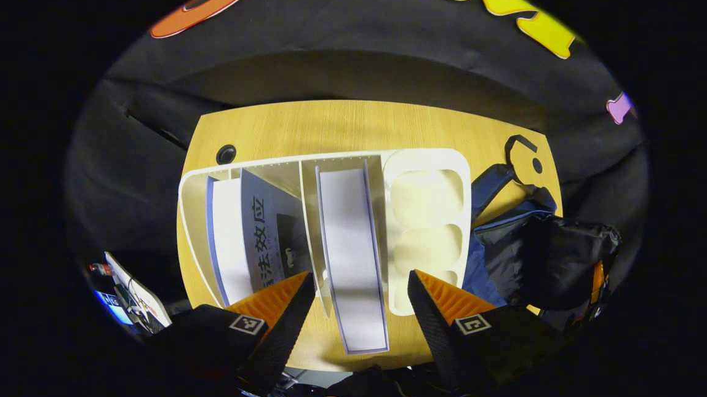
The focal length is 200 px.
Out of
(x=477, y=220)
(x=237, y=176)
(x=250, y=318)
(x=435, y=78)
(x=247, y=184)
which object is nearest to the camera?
(x=250, y=318)

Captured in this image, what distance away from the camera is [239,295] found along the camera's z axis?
0.344ft

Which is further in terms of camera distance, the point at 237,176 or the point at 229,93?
the point at 229,93

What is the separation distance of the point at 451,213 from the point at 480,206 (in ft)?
0.685

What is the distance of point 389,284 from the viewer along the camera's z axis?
0.191 m

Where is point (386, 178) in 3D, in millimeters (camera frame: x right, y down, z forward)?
(30, -21, 180)

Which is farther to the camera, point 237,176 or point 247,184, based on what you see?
point 237,176

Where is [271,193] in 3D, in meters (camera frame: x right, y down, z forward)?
(-0.075, -0.005, 0.168)

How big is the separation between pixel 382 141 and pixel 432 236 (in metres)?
0.255

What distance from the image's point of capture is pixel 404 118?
385 millimetres

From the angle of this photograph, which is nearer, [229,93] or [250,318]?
[250,318]

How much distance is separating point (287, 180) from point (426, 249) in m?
0.184

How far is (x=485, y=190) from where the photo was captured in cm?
34.2

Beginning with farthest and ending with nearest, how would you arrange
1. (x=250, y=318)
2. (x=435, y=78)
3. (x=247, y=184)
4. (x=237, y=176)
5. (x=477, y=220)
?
(x=477, y=220), (x=435, y=78), (x=237, y=176), (x=247, y=184), (x=250, y=318)

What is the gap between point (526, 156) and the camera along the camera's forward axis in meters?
0.381

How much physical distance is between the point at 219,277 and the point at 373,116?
407mm

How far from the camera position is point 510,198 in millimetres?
348

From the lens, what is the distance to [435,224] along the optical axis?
18.6 cm

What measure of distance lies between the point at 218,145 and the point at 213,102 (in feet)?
0.452

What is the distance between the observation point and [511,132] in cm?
39.4

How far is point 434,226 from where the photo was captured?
0.186 m

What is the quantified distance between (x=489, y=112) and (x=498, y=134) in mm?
77

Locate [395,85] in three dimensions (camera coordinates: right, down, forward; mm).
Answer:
(82, -255, 322)
